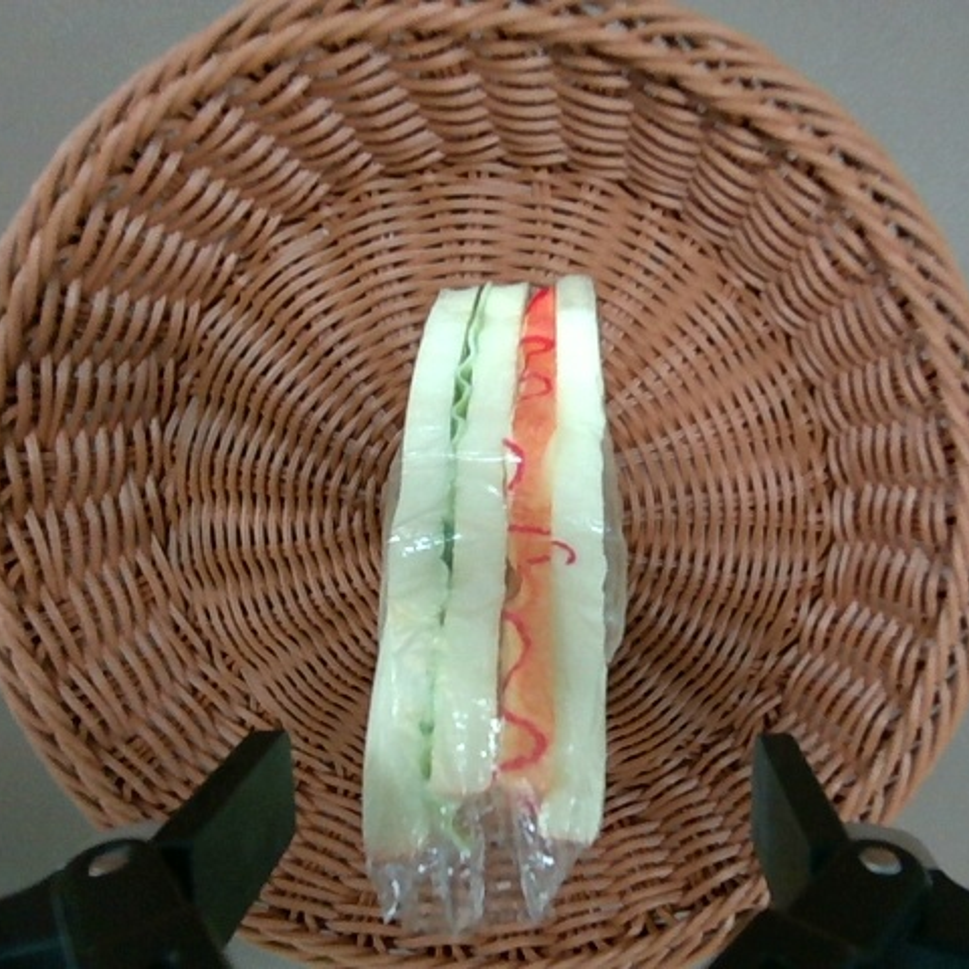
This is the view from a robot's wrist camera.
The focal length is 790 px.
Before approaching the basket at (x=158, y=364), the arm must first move 12.1 cm to the left and 7.9 cm up.
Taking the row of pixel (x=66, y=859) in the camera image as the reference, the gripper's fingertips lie above it.
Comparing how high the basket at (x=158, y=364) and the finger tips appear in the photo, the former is higher.
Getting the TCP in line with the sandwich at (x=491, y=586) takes 0.8 cm to the left and 3.1 cm up.
